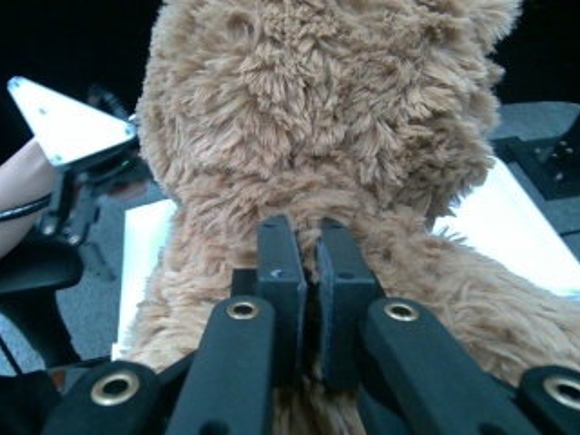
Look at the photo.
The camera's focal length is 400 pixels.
The extra depth of the surface at column 49, row 348 over the surface at column 87, row 160 is 0.283 meters.
The camera is separated from the surface at column 102, row 35 by 0.973 meters.
With the surface at column 325, row 314 set to zero depth, the surface at column 35, row 254 sits at 0.403 meters.
The surface at column 501, row 245 has a depth from the camera of 0.552 meters.
The camera sees the surface at column 544, row 229 at a depth of 0.574 meters.
